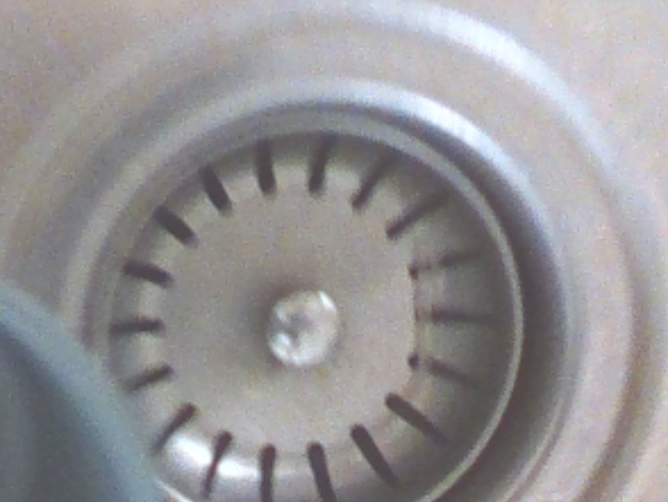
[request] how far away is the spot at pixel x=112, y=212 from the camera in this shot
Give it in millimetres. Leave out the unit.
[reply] 232
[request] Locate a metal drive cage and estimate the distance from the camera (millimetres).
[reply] not visible
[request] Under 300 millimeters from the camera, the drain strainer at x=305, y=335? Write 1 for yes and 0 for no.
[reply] 1
